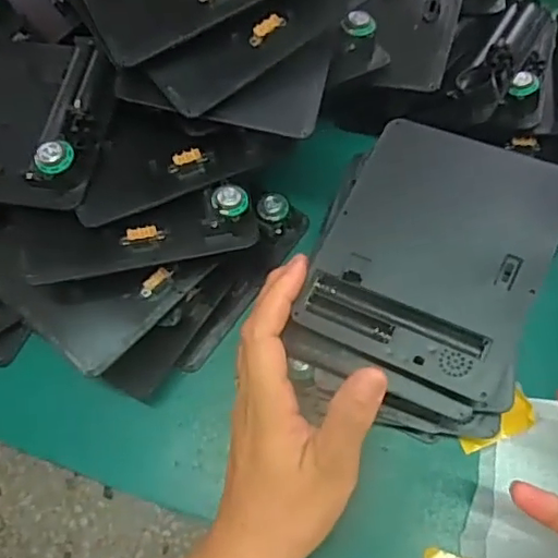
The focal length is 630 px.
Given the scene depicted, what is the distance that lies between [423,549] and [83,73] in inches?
13.39

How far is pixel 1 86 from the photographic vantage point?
0.393 m

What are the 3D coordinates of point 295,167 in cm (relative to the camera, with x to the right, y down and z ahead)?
(1.4, -7.9, 45.1)

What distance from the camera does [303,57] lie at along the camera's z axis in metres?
0.371

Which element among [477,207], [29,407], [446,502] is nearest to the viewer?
[477,207]

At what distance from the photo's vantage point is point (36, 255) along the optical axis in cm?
36.0

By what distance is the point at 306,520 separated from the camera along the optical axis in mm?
299

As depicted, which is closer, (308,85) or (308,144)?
(308,85)

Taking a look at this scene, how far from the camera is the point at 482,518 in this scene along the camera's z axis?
352 mm

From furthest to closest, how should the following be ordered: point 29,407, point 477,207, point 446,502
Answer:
point 29,407 > point 446,502 > point 477,207

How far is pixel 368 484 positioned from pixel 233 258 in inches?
6.60

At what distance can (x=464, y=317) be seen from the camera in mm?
307

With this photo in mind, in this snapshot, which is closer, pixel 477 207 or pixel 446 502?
pixel 477 207

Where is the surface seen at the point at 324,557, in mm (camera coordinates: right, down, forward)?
(27, 162, 356)

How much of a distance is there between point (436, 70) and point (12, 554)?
105.8 cm

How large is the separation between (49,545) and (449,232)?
1.001 metres

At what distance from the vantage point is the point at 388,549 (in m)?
0.356

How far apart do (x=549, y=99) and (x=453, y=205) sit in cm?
14.1

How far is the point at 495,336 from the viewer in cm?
29.9

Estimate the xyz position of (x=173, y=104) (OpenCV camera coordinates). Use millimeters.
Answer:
(-55, -93, 344)

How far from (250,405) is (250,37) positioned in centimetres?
20.0

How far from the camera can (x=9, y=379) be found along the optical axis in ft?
1.373

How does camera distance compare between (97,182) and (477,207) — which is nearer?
(477,207)
